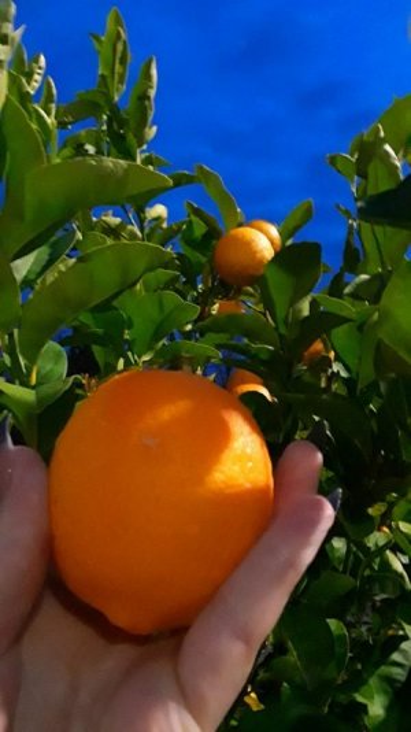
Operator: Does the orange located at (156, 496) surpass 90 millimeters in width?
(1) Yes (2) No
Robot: 2
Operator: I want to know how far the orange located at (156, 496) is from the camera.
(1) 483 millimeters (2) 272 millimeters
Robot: 1
